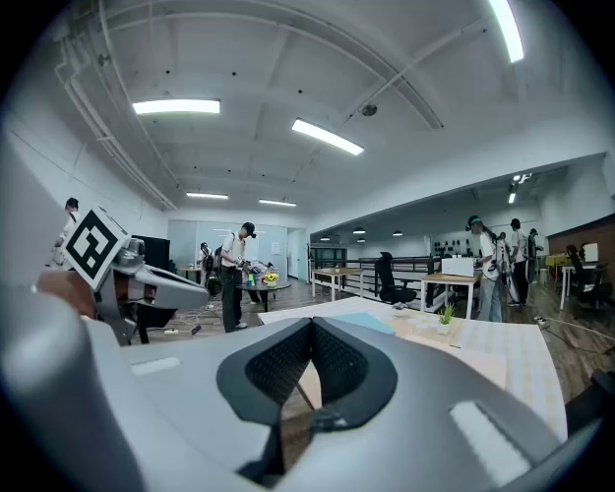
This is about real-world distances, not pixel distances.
How far are the spot at pixel (205,205) and the spot at pixel (287,114) from each other? -> Approx. 4.09 m.
Tell me the distance between the camera and the spot at pixel (325,118). -> Approx. 2.27 m.
Compared with the spot at pixel (289,111), is the spot at pixel (205,205) closer to the camera? -> No.
Which of the spot at pixel (175,238) and the spot at pixel (287,114) is at the greater distance from the camera? -> The spot at pixel (175,238).
